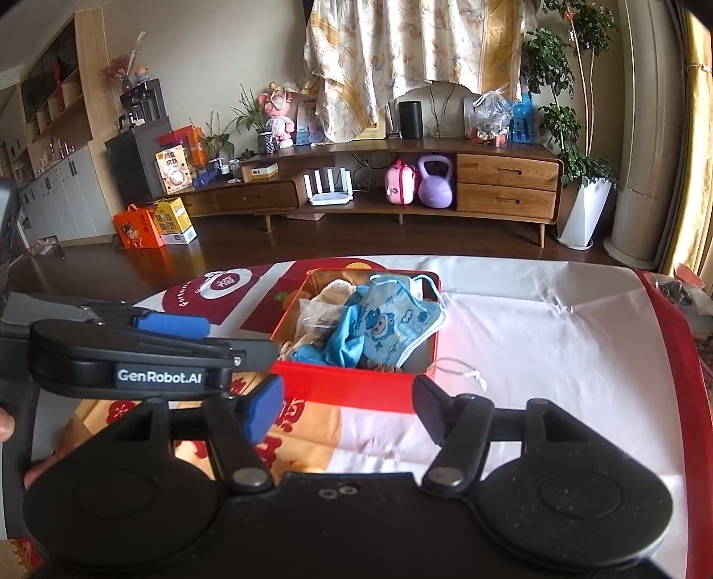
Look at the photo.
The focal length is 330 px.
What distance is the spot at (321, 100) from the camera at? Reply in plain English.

155 cm, roughly.

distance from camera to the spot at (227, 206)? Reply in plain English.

About 190 cm.

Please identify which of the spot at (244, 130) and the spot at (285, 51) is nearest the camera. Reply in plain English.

That would be the spot at (285, 51).

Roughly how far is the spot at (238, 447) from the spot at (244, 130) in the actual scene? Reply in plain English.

~225 cm

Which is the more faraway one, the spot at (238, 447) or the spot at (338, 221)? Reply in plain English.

The spot at (338, 221).

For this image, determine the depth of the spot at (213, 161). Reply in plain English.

201 cm, roughly.

